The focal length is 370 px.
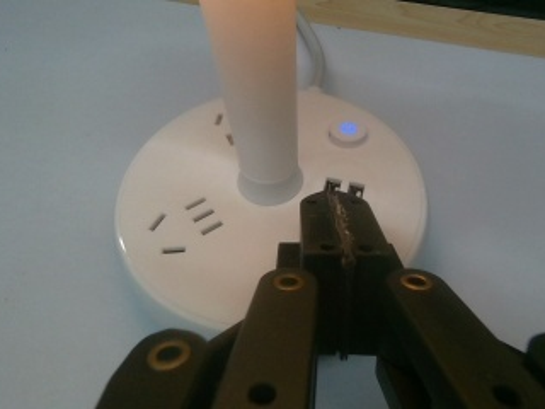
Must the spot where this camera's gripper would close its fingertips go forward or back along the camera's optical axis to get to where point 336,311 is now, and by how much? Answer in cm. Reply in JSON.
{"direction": "back", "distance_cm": 3.3}

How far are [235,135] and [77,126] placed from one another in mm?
135

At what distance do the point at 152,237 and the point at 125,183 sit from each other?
2.9 cm

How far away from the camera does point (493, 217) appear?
160mm

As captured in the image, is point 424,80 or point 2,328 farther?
point 424,80

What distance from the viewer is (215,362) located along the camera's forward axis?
0.061m

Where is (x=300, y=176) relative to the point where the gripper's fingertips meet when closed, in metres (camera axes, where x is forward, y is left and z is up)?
(0.024, 0.005, 0.017)

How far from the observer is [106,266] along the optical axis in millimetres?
156

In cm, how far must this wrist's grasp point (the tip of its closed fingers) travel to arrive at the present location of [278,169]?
2.5

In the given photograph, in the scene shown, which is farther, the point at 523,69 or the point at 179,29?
the point at 179,29

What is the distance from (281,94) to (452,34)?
24.6 cm

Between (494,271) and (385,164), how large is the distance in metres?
0.063

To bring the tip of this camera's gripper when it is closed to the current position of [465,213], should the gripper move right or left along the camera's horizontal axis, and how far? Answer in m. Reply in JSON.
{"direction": "right", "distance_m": 0.072}

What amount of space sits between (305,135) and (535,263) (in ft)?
0.357

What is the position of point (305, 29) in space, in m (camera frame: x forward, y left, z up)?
(0.250, -0.023, 0.119)

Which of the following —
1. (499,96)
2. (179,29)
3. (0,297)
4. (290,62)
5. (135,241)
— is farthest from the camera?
(179,29)

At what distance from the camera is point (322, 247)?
81 mm

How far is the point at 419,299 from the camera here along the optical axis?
0.065 meters

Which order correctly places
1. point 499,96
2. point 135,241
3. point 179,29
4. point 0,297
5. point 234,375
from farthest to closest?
point 179,29
point 499,96
point 0,297
point 135,241
point 234,375

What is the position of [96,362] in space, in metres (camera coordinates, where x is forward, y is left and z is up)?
(0.133, 0.062, -0.055)

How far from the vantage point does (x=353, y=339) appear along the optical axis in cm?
8.0

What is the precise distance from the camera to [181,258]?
12.3cm

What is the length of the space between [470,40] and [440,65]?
73mm

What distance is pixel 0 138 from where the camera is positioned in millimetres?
207

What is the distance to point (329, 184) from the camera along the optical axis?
13.6cm

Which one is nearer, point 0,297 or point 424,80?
point 0,297

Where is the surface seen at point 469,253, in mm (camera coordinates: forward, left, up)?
(151, -83, -20)
